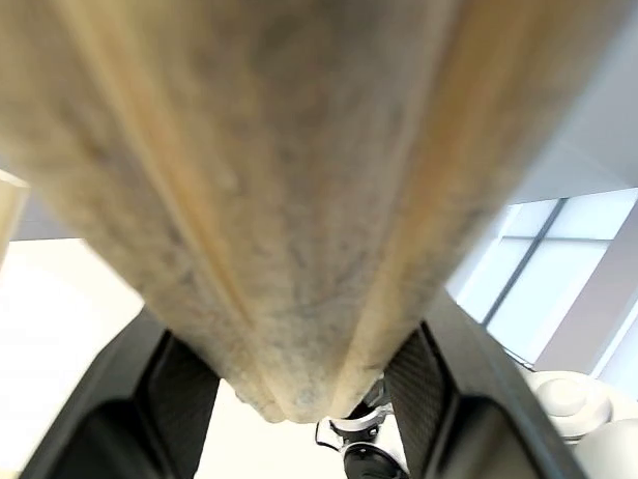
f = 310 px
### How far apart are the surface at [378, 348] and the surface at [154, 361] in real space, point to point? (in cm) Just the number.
4.4

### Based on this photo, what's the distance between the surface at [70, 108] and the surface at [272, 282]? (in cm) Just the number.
3.4

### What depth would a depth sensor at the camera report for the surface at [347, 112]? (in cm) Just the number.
3.6

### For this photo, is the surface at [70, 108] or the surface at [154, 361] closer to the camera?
surface at [70, 108]

